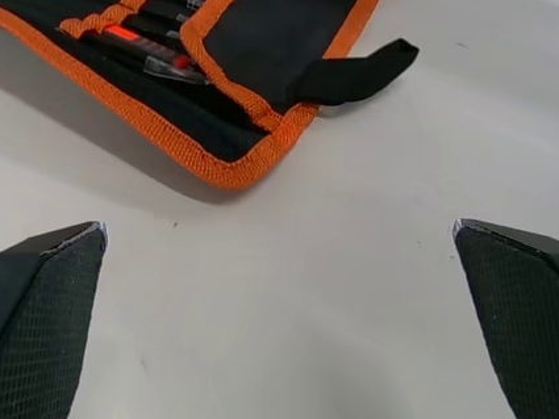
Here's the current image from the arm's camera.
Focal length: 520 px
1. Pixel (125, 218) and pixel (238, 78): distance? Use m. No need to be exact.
0.07 m
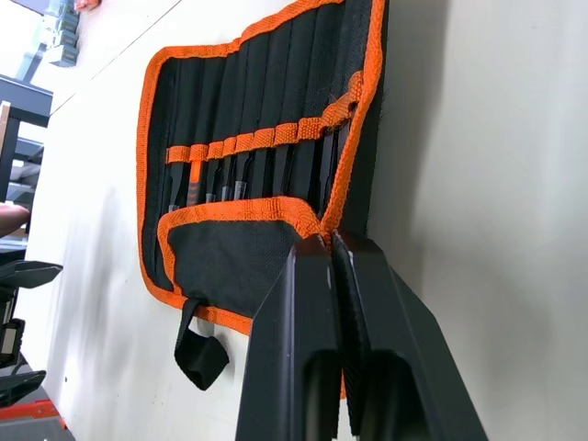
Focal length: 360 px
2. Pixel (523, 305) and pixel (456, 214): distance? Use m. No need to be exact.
0.03 m
